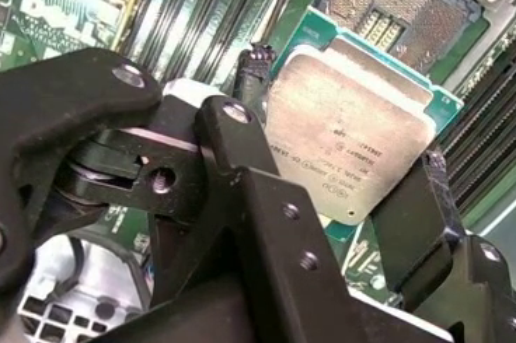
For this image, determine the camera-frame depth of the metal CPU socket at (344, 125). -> Around 14 cm
